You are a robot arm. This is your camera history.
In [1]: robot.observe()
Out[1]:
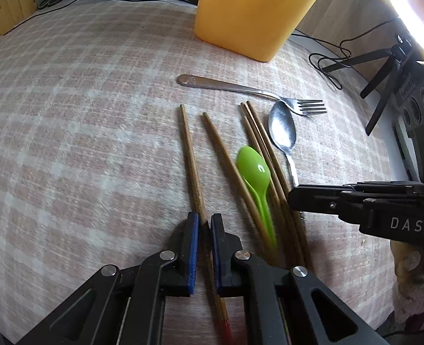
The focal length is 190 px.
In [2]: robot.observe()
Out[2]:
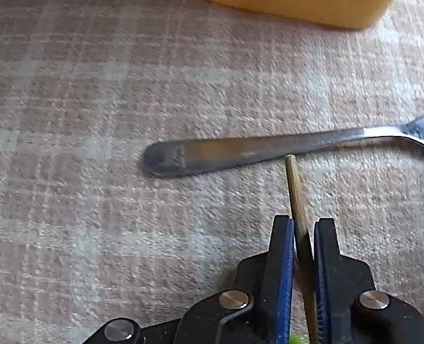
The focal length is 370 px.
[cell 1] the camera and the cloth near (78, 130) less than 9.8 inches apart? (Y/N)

Y

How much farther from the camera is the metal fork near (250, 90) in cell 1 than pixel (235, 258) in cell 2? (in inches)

1.8 inches

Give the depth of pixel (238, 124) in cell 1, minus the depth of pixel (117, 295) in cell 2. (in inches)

1.4 inches

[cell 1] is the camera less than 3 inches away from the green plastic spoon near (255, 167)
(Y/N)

N

